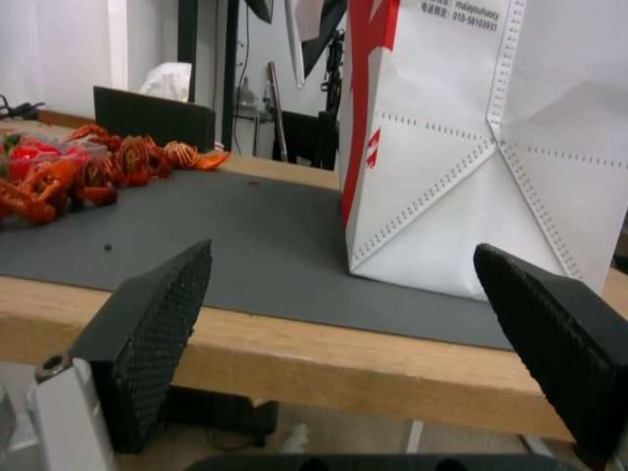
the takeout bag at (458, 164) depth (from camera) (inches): 9.3
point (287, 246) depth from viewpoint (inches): 11.3
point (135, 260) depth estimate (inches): 8.9
